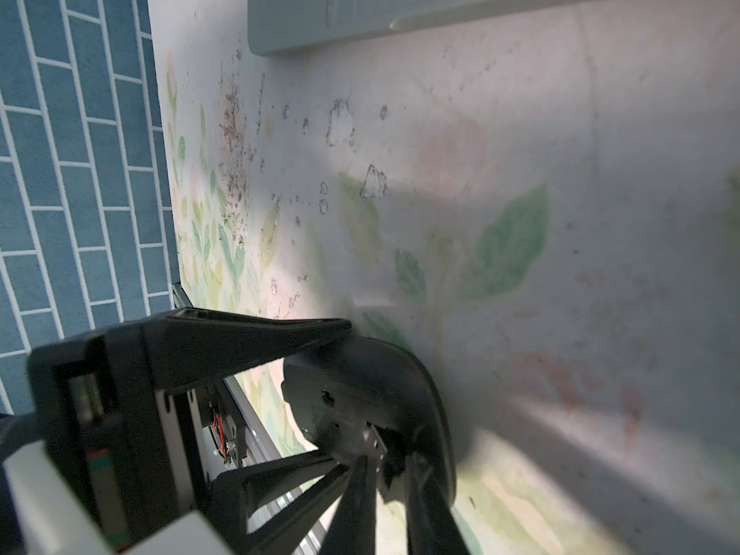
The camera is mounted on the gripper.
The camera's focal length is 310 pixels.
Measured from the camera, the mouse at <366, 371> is 0.127 m away.
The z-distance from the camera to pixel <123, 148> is 0.549 m.
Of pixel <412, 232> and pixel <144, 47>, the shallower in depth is pixel <412, 232>.
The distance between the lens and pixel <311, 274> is 0.188 m.
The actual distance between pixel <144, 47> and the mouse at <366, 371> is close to 0.662 m.
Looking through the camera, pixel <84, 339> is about 0.096 m away.
